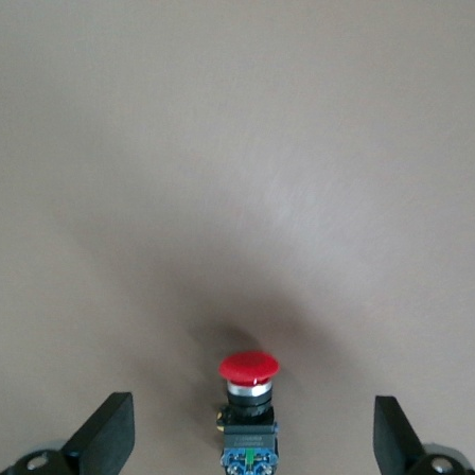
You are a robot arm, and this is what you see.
Where along the depth axis is the red-capped button @ (247, 368), counting from the camera? Tell me briefly.

Looks like 10.0 inches.

Is the breadth of the red-capped button @ (247, 368) smaller than 3 inches?

Yes.

